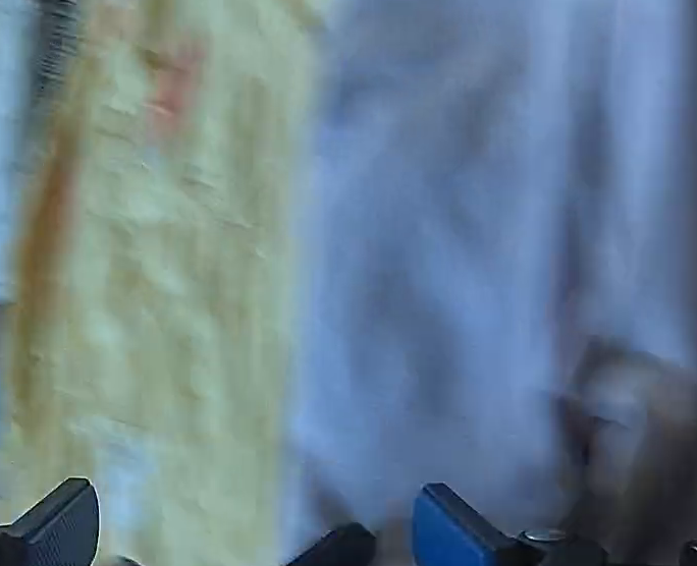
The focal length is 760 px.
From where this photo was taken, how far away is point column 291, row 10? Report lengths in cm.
32.2 cm
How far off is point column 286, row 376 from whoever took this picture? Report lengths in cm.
27.9 cm
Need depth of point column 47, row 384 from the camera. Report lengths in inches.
22.8 in
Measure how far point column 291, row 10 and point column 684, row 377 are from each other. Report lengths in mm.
253 mm
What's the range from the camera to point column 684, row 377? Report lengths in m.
0.126 m
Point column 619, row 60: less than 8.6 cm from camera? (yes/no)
no
